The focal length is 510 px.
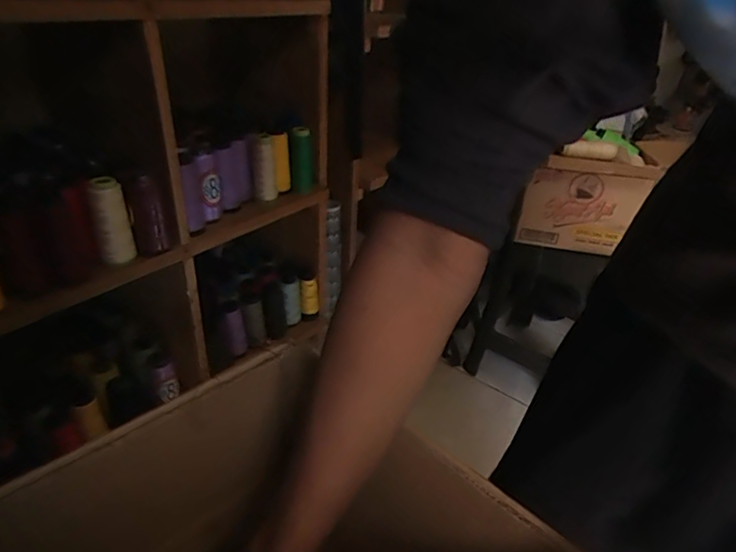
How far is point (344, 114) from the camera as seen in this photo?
994 mm

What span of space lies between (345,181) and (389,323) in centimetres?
81.5

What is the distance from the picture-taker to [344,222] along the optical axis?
112.4cm

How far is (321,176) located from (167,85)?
375 millimetres

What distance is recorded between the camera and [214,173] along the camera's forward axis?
79.6 cm

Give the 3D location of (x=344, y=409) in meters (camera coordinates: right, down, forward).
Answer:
(-0.014, 0.080, 0.302)

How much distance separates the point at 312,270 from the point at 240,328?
196mm

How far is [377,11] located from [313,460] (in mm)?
1189

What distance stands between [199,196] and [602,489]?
2.118ft

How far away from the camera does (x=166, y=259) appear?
73.4 centimetres

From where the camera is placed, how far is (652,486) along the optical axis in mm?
439

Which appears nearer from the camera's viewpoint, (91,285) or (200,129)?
(91,285)

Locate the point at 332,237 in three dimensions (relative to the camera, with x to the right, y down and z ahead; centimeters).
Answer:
(-7.7, -8.4, 110.4)

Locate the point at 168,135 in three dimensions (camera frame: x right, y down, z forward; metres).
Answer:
(-0.270, -0.190, 0.685)

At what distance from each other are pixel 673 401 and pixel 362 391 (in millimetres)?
280

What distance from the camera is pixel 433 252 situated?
0.951ft

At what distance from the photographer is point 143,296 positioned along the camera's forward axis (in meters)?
0.98

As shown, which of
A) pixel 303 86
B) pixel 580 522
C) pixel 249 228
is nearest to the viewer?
pixel 580 522

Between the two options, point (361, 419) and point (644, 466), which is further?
point (644, 466)

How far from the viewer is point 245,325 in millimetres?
994

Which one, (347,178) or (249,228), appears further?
(347,178)

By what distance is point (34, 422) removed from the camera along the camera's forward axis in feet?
2.30

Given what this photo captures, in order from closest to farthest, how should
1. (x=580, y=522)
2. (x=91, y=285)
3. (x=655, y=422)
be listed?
(x=655, y=422) → (x=580, y=522) → (x=91, y=285)
